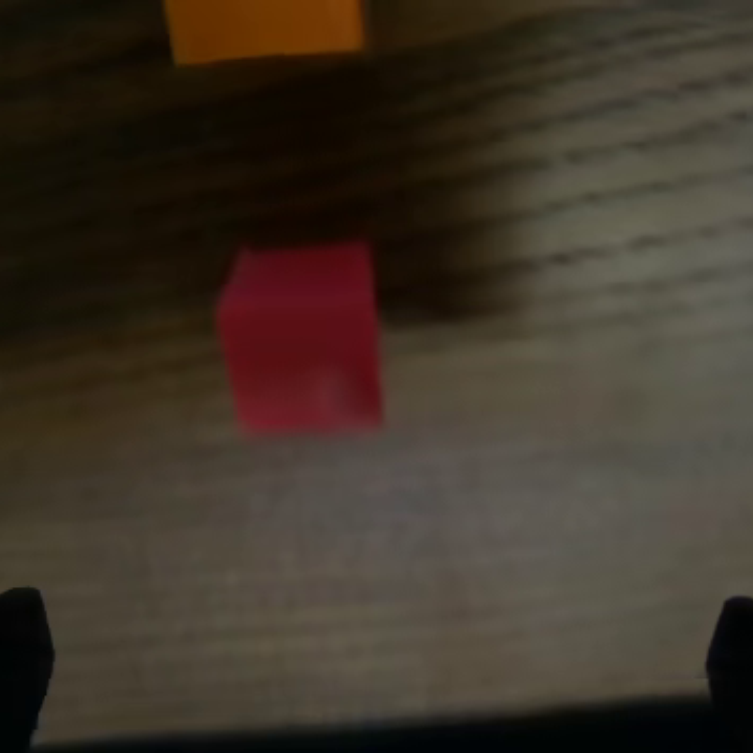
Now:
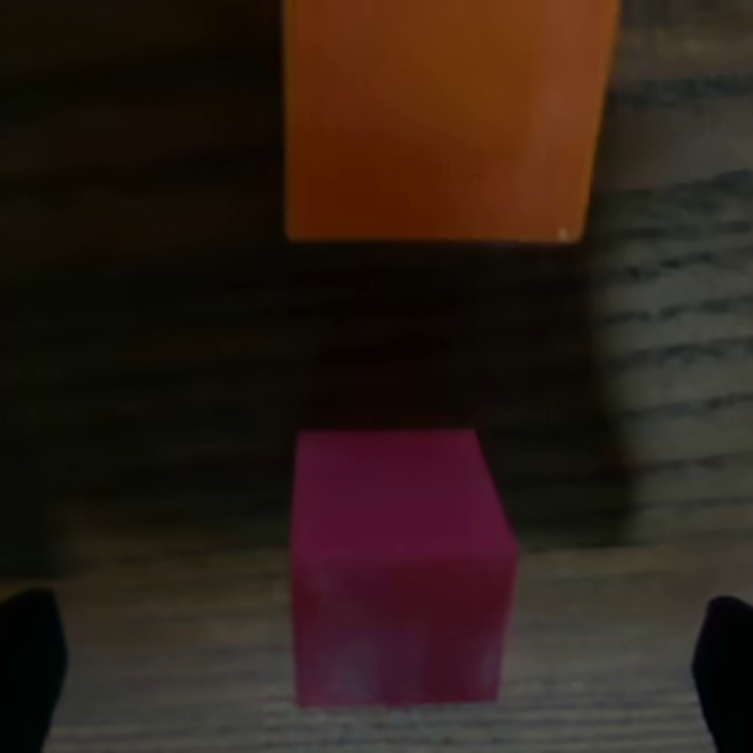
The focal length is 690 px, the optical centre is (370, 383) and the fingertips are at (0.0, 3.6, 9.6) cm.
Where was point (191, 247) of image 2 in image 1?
[148, 110]
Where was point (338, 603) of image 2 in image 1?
[255, 345]
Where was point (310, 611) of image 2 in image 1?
[238, 353]
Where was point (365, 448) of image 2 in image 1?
[287, 256]
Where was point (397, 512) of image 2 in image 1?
[297, 285]
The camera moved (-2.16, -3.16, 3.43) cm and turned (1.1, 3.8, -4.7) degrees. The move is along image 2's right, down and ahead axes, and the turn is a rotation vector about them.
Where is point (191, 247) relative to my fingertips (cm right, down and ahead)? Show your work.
Same point in image 1: (148, 110)
Lens distortion: small
With the camera's turn undone = (148, 110) rotated by (-1.1, -3.8, 4.7) degrees = (122, 100)
Disparity in y = 100 − 247 = -147 px
Pixels from centre = 100 − 383 = -283 px
Depth = (focal length × move down − pixels from centre × move ahead) / disparity = (690 × (-3.16) − (-283) × 3.43) / (-147) = (-2180.4 − (-970.69)) / (-147) = -1209.71 / (-147) = 8.2 cm
Right of the camera = (x − centre x) × depth / focal length = (191 − 370) × 8.2 / 690 = -2.1 cm
Down from the camera = (y − centre y) × depth / focal length = (247 − 383) × 8.2 / 690 = -1.6 cm
Offset = (right, down, depth) − fingertips = (-2.1, -1.6, 8.2) − (0.0, 3.6, 9.6) = (-2.1, -5.2, -1.4) cm
Would the fingertips close on that exact spot? no
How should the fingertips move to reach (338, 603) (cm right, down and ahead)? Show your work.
Same point in image 1: (255, 345)
Lens distortion: small
With the camera's turn undone = (255, 345) rotated by (-1.1, -3.8, 4.7) degrees = (211, 347)
Disparity in y = 347 − 603 = -256 px
Pixels from centre = 347 − 383 = -36 px
Depth = (focal length × move down − pixels from centre × move ahead) / disparity = (690 × (-3.16) − (-36) × 3.43) / (-256) = (-2180.4 − (-123.48)) / (-256) = -2056.92 / (-256) = 8.0 cm
Right of the camera = (x − centre x) × depth / focal length = (338 − 370) × 8.0 / 690 = -0.4 cm
Down from the camera = (y − centre y) × depth / focal length = (603 − 383) × 8.0 / 690 = 2.6 cm
Offset = (right, down, depth) − fingertips = (-0.4, 2.6, 8.0) − (0.0, 3.6, 9.6) = (-0.4, -1.0, -1.6) cm
Would the fingertips close on that exact spot? maybe
